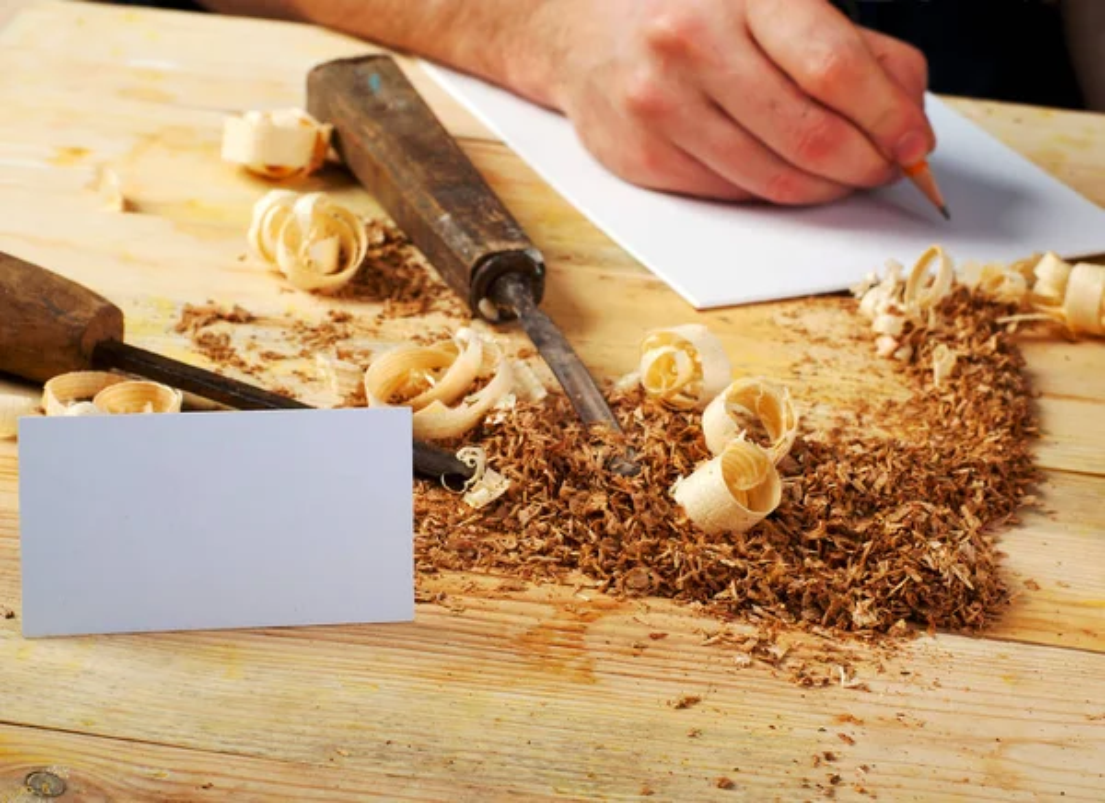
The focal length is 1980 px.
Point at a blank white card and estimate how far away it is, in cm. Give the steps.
Pixel: (214, 522)
Edges: (23, 529), (409, 511)
Apparent size = sqrt((409 - 23)**2 + (529 - 511)**2) = 386 px
True size ~ 8.6 cm
Depth = focal length * true size / apparent size = 1980 * 8.6 / 386 = 44.1 cm
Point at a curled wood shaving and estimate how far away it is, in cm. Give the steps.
Pixel: (441, 384)
Edges: (365, 389), (512, 376)
Apparent size = sqrt((512 - 365)**2 + (389 - 376)**2) = 148 px
True size ~ 3.9 cm
Depth = focal length * true size / apparent size = 1980 * 3.9 / 148 = 52.2 cm
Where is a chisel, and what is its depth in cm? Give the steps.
Pixel: (444, 210)
Edges: (330, 63), (636, 472)
Apparent size = sqrt((636 - 330)**2 + (472 - 63)**2) = 511 px
True size ~ 15.0 cm
Depth = focal length * true size / apparent size = 1980 * 15.0 / 511 = 58.1 cm
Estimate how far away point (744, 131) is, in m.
0.614
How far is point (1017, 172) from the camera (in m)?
0.669
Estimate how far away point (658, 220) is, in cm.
62.2
